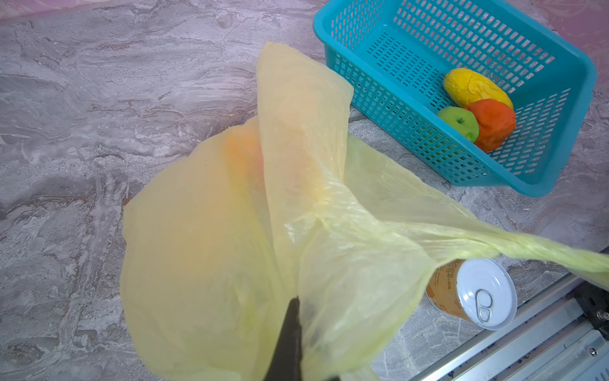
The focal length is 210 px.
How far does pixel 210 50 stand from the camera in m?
0.38

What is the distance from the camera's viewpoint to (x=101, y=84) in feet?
1.13

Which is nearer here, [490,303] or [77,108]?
[490,303]

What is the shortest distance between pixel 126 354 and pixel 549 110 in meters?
0.65

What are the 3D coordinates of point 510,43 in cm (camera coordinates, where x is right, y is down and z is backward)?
(33.8, -21.8, -34.6)

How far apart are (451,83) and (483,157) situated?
19.4 cm

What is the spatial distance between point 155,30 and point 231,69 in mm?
156

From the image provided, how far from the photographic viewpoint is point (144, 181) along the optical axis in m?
0.31

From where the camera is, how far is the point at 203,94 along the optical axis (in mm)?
358

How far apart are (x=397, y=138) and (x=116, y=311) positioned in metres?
0.45

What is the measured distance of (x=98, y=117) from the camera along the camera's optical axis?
33.0 centimetres

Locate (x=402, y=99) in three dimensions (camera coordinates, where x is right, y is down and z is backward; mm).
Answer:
(123, -100, -261)

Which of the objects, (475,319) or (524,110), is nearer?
(475,319)

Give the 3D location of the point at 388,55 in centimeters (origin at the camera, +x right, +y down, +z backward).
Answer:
(16.8, -23.9, -41.5)

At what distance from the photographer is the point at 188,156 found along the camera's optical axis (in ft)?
1.03

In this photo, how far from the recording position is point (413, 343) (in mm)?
285

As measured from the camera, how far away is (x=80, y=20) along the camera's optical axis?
376 mm

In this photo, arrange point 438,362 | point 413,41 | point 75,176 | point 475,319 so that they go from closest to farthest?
point 475,319 → point 438,362 → point 75,176 → point 413,41

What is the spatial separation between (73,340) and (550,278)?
0.65m

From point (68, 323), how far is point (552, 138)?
64.3 cm

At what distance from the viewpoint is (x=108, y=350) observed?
25.2 centimetres

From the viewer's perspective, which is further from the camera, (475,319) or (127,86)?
(127,86)

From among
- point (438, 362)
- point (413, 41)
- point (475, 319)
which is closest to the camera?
point (475, 319)
